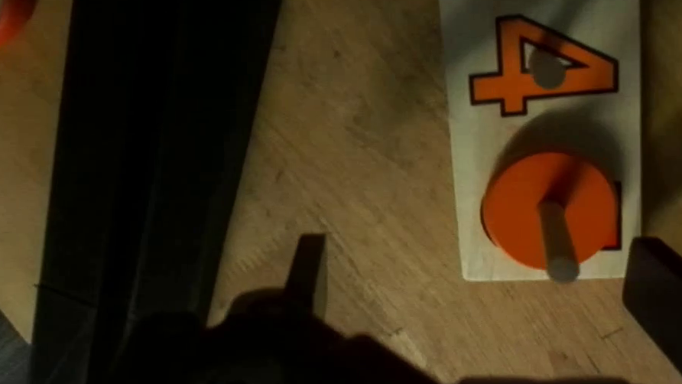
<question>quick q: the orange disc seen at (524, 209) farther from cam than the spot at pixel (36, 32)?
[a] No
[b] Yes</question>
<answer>[a] No</answer>
